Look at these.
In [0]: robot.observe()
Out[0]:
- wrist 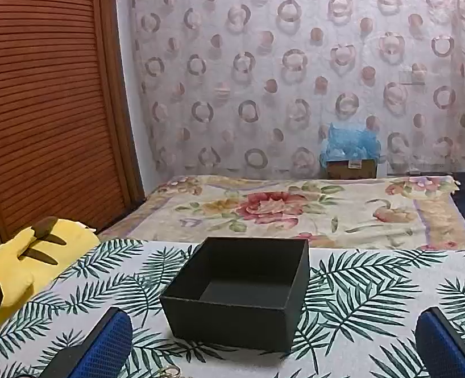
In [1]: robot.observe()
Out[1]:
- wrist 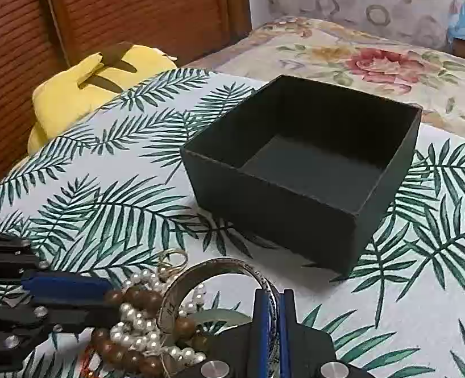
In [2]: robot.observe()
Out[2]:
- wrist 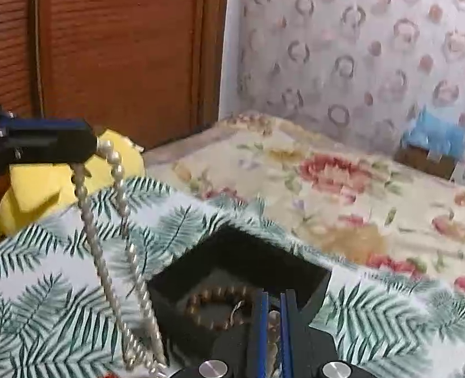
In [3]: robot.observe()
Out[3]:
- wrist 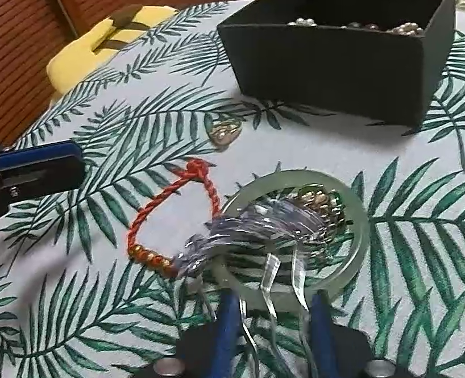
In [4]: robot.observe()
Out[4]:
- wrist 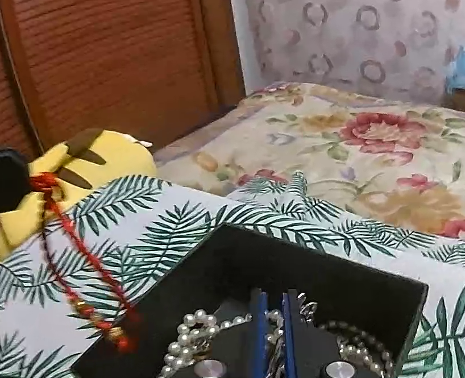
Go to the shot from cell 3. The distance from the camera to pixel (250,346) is 0.13 m.
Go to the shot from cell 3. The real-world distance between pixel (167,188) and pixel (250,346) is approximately 0.11 m.
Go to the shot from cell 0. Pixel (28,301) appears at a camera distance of 0.44 m.
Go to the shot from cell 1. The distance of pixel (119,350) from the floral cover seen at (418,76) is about 1.16 m.
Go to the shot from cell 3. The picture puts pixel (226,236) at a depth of 0.15 m.
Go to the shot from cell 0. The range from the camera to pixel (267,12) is 2.02 m.
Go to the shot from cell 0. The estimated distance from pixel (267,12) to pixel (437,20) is 1.07 m.
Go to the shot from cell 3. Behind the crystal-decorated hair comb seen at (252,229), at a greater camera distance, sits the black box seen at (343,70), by 0.03 m.
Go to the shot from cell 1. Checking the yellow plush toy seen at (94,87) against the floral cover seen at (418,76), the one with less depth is the yellow plush toy.
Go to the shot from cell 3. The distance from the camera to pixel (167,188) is 0.20 m.
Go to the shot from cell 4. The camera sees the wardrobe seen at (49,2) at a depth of 0.74 m.
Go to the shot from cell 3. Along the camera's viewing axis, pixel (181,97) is 0.28 m out.
